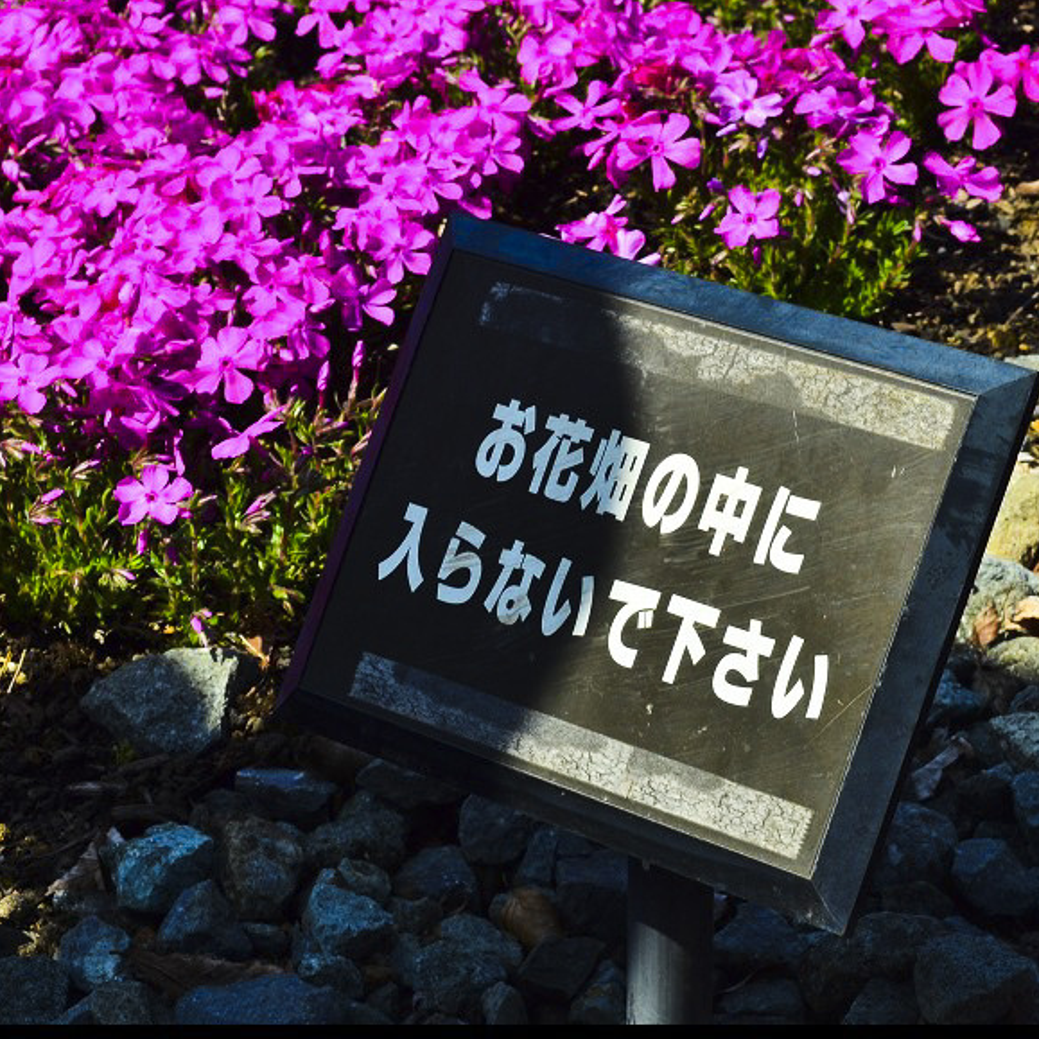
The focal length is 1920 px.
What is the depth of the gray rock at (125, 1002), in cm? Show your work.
Edge pixels: (85, 1002), (161, 1002)
True size ~ 11.4 cm
Size in the image = 161 - 85 = 76 px
Depth = focal length * true size / size in the image = 1920 * 11.4 / 76 = 288.0 cm
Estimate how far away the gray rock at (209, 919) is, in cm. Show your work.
Edge pixels: (156, 937), (249, 937)
True size ~ 14.7 cm
Size in the image = 249 - 156 = 93 px
Depth = focal length * true size / size in the image = 1920 * 14.7 / 93 = 303.5 cm
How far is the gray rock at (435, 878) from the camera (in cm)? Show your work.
Edge pixels: (393, 880), (477, 880)
True size ~ 13.8 cm
Size in the image = 477 - 393 = 84 px
Depth = focal length * true size / size in the image = 1920 * 13.8 / 84 = 315.4 cm
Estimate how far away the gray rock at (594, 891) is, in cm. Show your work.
Edge pixels: (602, 852), (602, 940)
True size ~ 14.0 cm
Size in the image = 940 - 852 = 88 px
Depth = focal length * true size / size in the image = 1920 * 14.0 / 88 = 305.5 cm
